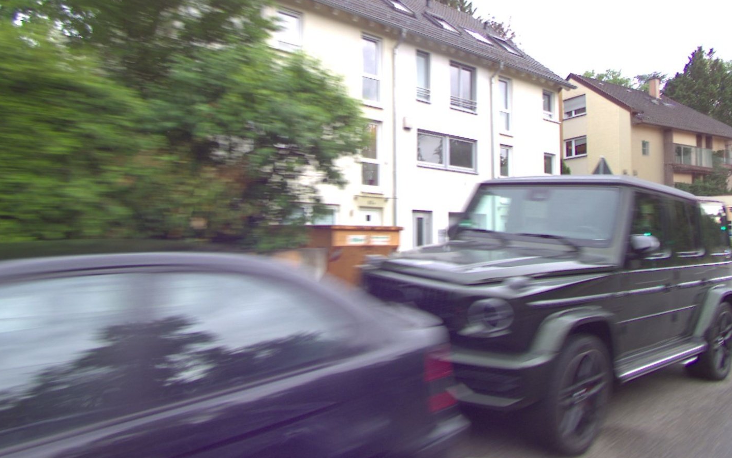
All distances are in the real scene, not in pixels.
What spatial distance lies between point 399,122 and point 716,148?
89.5ft

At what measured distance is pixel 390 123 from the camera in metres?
17.5

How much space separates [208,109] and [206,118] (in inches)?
31.6

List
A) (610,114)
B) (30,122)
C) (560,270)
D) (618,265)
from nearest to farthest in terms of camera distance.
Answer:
(560,270) → (618,265) → (30,122) → (610,114)

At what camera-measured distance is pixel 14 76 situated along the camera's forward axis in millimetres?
4878

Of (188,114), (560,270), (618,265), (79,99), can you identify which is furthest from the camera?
(188,114)

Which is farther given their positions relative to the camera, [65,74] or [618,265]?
[65,74]

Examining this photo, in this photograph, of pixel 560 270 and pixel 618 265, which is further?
pixel 618 265

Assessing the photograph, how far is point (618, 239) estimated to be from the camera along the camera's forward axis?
409 centimetres

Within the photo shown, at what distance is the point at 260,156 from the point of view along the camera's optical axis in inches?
283

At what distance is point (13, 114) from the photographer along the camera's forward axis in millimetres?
4911

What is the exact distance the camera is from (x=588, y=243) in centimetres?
420

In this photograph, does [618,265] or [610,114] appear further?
[610,114]

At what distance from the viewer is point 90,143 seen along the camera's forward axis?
18.0 ft

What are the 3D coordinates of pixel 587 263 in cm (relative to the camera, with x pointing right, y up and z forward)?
(159, -24, 383)

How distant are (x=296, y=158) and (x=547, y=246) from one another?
373 centimetres

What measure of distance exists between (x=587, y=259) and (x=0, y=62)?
5.57 meters

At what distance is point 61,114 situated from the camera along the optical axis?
17.2 feet

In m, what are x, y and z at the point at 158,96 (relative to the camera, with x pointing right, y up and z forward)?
(-3.05, 1.87, 7.35)

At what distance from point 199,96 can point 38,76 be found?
2.15m

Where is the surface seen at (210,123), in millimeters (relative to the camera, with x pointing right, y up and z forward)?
(-2186, 1426, 7049)

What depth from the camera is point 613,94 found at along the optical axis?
32.0 meters

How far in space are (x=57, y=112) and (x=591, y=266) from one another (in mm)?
5260
